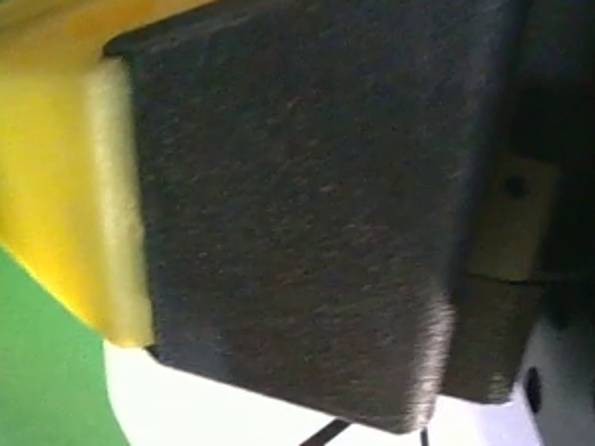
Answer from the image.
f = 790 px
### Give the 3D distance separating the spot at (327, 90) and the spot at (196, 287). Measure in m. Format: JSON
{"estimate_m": 0.026}

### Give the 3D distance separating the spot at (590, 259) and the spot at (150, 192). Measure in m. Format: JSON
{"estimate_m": 0.050}

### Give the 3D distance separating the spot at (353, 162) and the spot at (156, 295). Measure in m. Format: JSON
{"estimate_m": 0.025}

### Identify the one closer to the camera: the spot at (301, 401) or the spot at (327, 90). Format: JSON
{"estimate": "spot at (327, 90)"}

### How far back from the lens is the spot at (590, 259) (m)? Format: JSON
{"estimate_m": 0.090}

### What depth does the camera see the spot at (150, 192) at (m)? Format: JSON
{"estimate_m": 0.076}

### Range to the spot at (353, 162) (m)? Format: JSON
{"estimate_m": 0.074}

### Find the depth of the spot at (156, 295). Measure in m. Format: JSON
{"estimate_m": 0.083}

